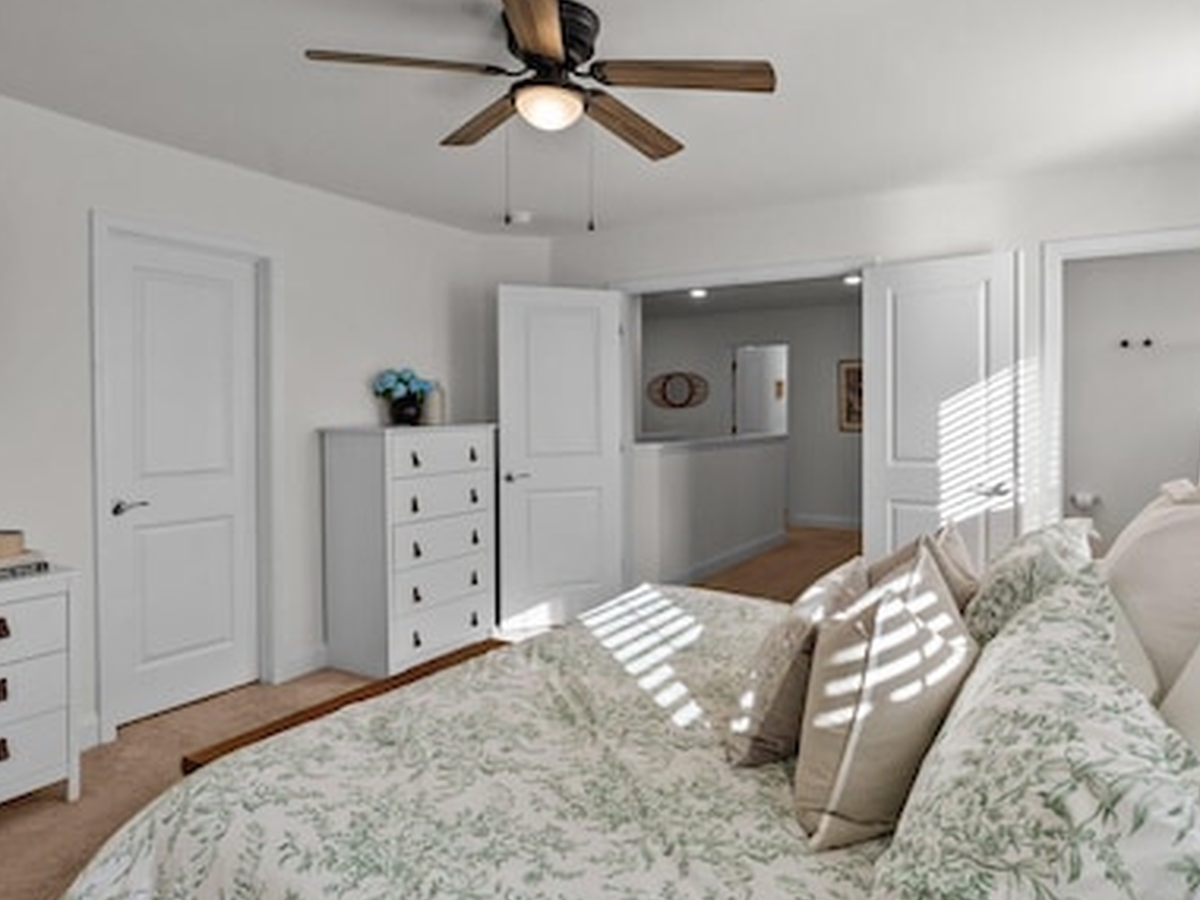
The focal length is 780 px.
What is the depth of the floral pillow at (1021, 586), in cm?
158.3
